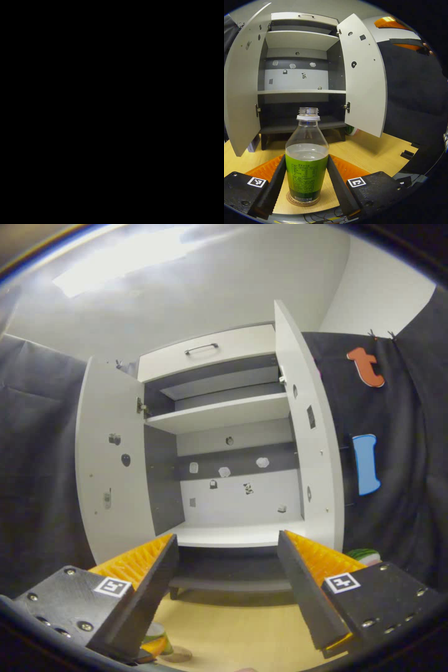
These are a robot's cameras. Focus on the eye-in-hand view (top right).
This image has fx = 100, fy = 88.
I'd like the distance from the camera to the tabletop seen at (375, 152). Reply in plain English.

From where the picture was taken, the tabletop seen at (375, 152) is about 44.9 centimetres away.

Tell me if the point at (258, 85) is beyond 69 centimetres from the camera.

No

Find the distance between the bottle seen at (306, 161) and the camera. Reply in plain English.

The estimated depth of the bottle seen at (306, 161) from the camera is 10.0 centimetres.

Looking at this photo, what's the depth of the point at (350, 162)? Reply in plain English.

The point at (350, 162) is at a depth of 37.2 centimetres.

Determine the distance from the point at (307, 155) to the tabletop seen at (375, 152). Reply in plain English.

The distance from the point at (307, 155) to the tabletop seen at (375, 152) is 45.9 centimetres.

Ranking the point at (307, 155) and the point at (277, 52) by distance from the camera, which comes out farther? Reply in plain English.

Out of the point at (307, 155) and the point at (277, 52), the one further from the camera is the point at (277, 52).

